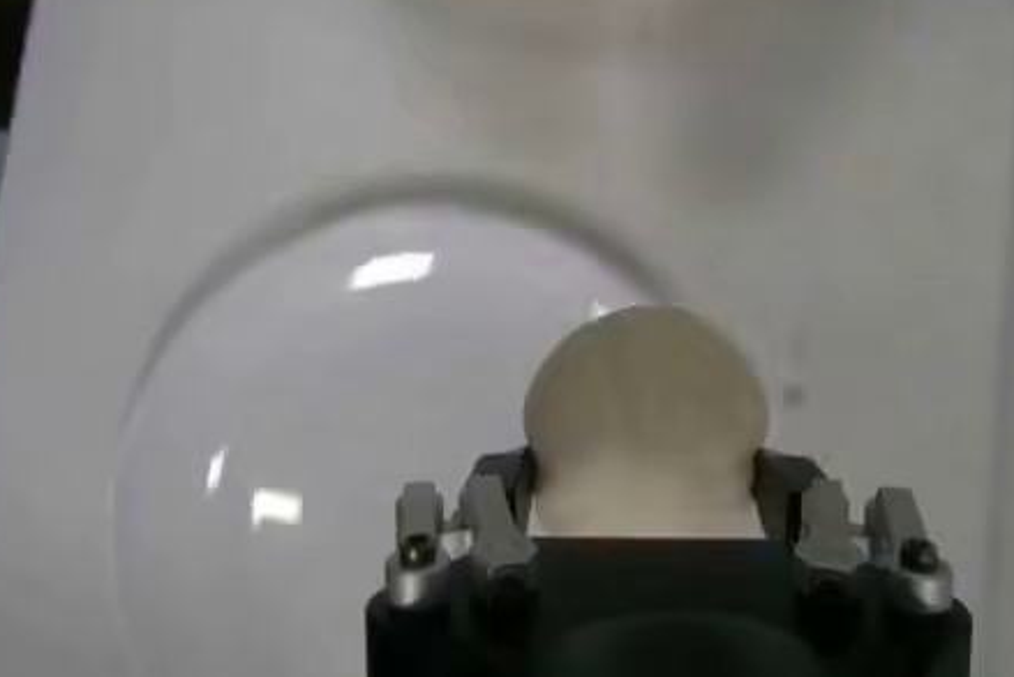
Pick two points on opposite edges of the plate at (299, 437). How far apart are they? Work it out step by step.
True size ~ 27.8 cm
Edge pixels: (164, 669), (485, 211)
Size in pixels = sqrt((485 - 164)**2 + (669 - 211)**2) = 559 px
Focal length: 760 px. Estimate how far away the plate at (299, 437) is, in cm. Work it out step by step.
Depth = focal length * true size / size in pixels = 760 * 27.8 / 559 = 37.8 cm
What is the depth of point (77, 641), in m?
0.378
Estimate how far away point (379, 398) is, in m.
0.409
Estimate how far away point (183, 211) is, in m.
0.397
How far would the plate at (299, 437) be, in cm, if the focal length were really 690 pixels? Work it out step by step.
Depth = focal length * true size / size in pixels = 690 * 27.8 / 559 = 34.3 cm
